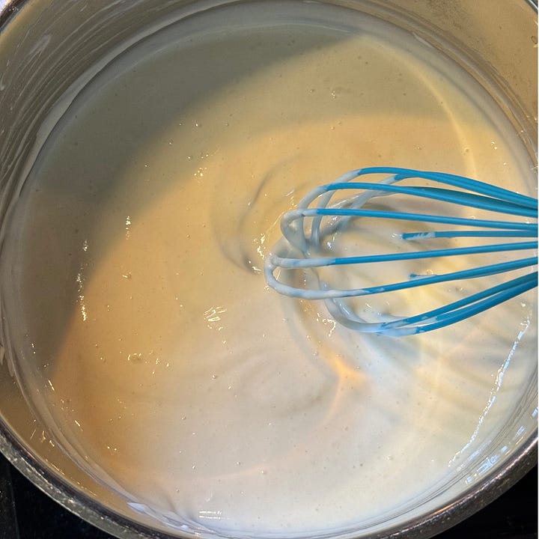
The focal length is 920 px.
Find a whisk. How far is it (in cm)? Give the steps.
Location: (367, 212)
Endpoints: (266, 257), (536, 236)
Size in the image = √((536 - 266)² + (257 - 236)²) = 271 px
Real size ≈ 10.5 cm
Depth = focal length · real size / size in the image = 920 · 10.5 / 271 = 35.6 cm
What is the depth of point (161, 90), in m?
0.414
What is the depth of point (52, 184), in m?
0.412
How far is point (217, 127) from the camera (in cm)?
40.8
